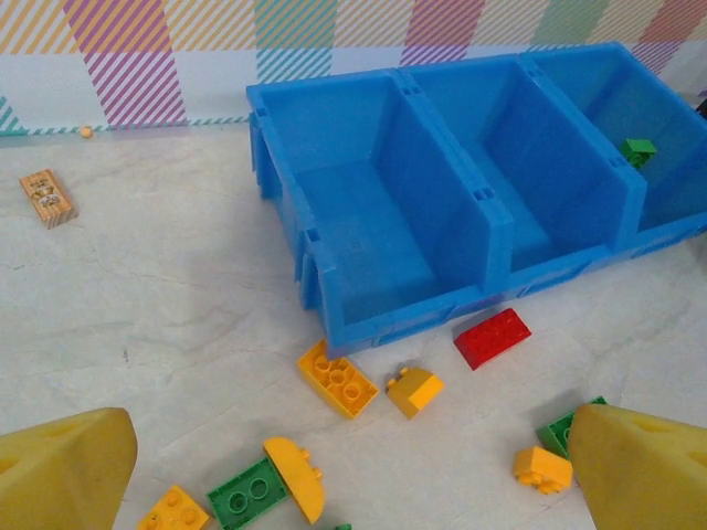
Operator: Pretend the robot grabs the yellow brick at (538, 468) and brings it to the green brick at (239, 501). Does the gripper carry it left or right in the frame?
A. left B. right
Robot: A
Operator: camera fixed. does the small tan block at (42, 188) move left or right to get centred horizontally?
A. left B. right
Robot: B
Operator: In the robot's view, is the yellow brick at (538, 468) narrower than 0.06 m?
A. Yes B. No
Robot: A
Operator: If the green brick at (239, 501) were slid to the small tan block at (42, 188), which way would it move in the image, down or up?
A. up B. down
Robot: A
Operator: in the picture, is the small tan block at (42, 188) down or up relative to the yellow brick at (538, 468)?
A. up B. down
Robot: A
